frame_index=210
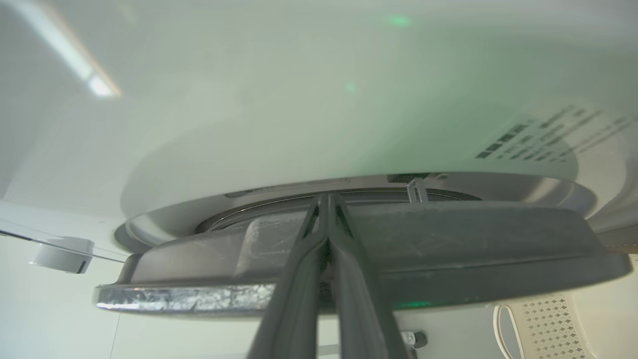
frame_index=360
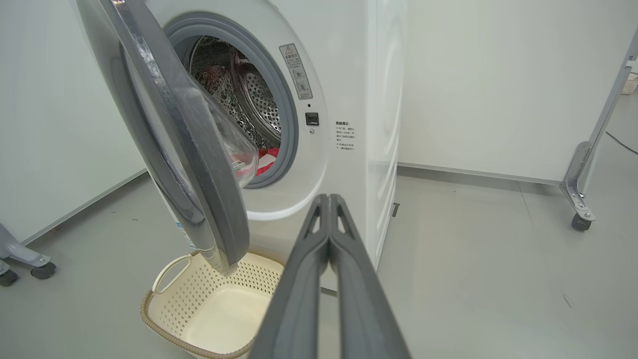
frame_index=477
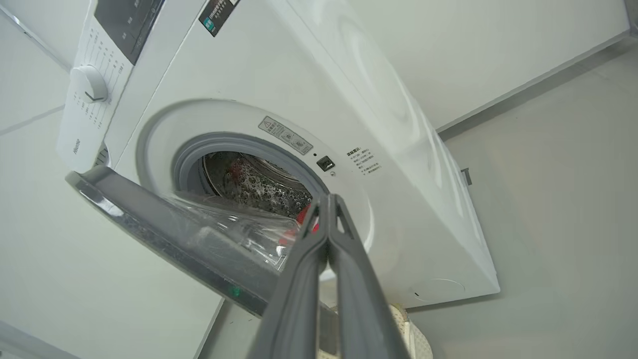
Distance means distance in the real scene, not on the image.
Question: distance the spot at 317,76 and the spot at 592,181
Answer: 67.5 centimetres

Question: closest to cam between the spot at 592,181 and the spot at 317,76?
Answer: the spot at 317,76

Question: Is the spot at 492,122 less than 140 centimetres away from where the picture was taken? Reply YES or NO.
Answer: YES

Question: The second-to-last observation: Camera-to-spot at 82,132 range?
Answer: 97.2 centimetres

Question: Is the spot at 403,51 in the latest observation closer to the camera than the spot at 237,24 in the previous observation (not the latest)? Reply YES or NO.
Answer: NO

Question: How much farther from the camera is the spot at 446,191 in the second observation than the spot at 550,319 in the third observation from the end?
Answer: 57.6 centimetres

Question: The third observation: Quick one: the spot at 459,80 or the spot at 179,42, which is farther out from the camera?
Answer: the spot at 459,80

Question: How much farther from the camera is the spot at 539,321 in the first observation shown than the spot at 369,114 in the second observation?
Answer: 7.8 centimetres

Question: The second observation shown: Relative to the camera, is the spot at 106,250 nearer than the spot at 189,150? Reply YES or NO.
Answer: NO

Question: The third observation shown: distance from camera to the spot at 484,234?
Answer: 62.6 centimetres

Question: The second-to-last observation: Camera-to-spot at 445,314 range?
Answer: 58.5 centimetres

